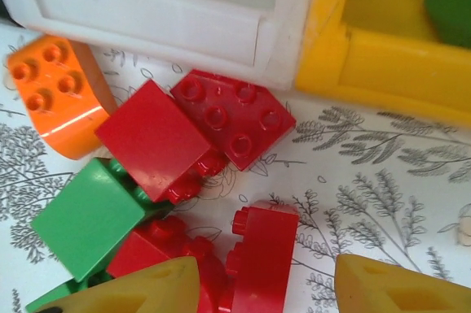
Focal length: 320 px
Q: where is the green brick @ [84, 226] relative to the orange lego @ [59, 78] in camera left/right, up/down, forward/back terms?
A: 2.1cm to the right, 6.2cm down and 1.6cm back
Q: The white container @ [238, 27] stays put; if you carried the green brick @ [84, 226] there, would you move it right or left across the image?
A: Right
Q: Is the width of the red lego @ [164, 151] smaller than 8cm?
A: Yes
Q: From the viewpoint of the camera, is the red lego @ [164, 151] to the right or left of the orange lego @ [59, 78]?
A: Right
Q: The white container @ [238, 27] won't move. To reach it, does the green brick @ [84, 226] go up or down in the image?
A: Up
